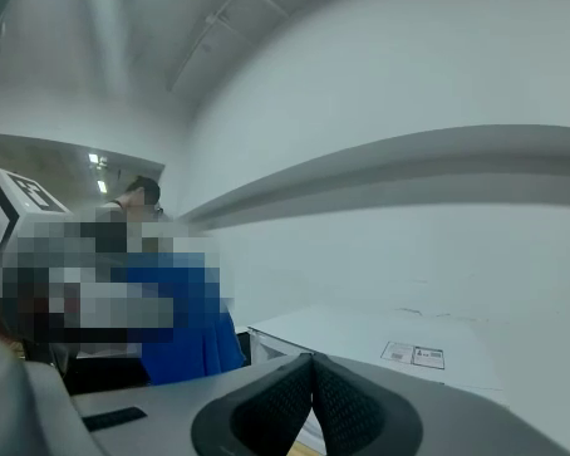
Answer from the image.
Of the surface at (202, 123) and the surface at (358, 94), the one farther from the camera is the surface at (202, 123).
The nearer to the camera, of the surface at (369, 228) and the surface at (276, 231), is the surface at (369, 228).
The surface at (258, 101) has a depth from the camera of 108.3 cm.
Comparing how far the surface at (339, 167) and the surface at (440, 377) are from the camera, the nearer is the surface at (440, 377).
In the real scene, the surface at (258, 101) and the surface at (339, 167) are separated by 76.4 cm, point to point.
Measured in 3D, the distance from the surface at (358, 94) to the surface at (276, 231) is 68.6 cm.
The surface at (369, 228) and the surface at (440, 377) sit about 53.3 cm from each other.
